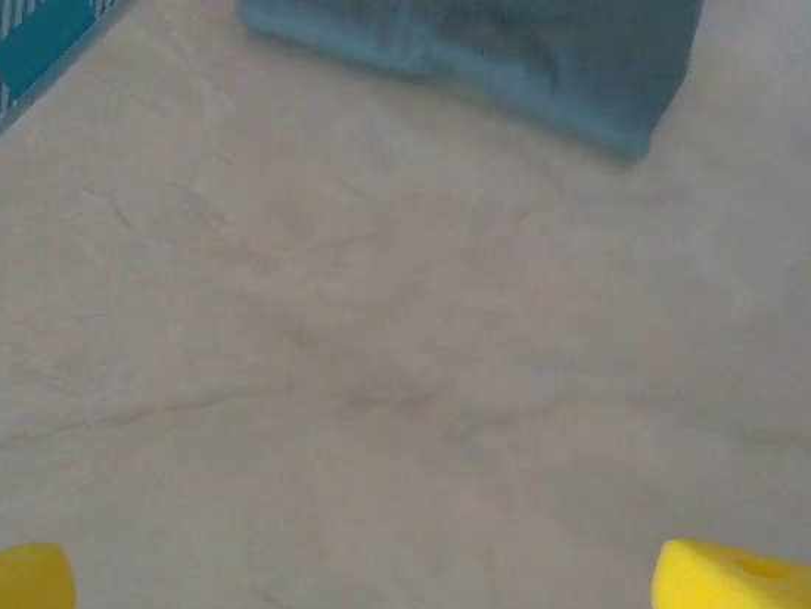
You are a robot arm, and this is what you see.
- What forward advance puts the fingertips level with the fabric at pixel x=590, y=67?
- around 26.1 cm
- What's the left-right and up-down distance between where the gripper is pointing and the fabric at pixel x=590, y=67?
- 11.9 cm to the right / 7.6 cm up
